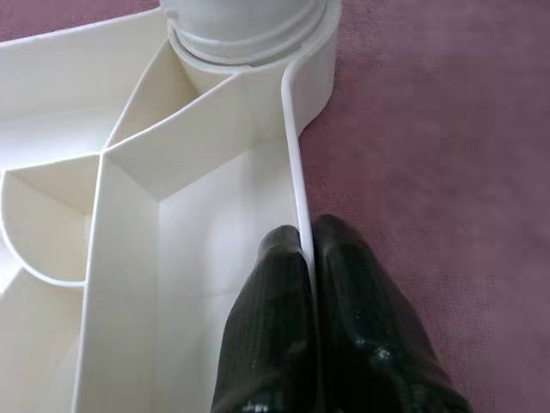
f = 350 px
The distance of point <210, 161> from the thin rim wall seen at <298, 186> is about 0.07 metres.
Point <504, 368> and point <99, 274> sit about 0.13 metres from each other.
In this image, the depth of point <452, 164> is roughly 0.13 metres.
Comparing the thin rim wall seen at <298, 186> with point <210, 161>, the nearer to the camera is the thin rim wall seen at <298, 186>.
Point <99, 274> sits 0.11 metres from the camera.
